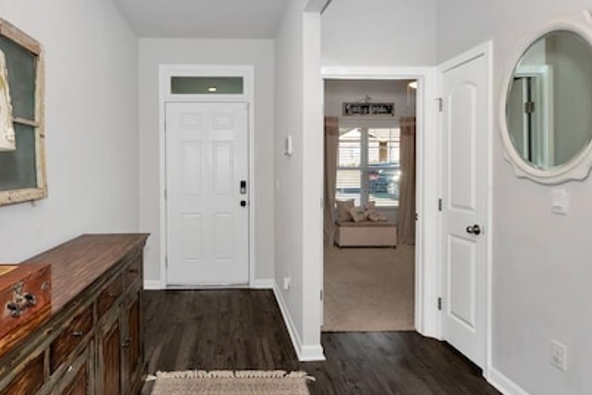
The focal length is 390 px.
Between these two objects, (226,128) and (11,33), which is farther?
(226,128)

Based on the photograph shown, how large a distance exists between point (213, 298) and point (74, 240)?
1.98 metres

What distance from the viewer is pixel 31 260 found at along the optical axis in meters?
1.66

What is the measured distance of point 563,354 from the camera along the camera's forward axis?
6.96ft

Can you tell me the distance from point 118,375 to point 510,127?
2.47 metres

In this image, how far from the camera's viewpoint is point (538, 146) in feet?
7.37

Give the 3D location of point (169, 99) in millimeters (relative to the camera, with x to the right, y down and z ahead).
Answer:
(-1362, -1054, 4001)

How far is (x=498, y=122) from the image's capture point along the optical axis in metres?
2.50

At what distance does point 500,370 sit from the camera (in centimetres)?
258

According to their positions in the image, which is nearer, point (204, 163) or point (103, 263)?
point (103, 263)

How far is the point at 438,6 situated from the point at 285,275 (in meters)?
2.48

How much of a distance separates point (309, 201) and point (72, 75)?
5.51 feet

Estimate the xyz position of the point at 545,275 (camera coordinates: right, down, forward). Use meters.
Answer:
(1.25, 0.38, 2.21)

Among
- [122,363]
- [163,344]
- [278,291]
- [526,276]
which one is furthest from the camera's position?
[278,291]

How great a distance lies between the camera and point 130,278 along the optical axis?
198 centimetres

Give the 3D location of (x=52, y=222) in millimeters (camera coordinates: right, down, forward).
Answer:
(-1257, 126, 1898)

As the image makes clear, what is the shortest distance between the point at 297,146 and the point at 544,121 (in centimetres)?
145

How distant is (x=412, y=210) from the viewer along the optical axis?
297 inches

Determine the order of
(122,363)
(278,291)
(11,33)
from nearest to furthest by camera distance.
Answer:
(11,33)
(122,363)
(278,291)

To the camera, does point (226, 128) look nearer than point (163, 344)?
No

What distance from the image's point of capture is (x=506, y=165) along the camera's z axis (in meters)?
2.47

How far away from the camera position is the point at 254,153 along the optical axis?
4189 mm

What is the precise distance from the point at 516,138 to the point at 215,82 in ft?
9.40
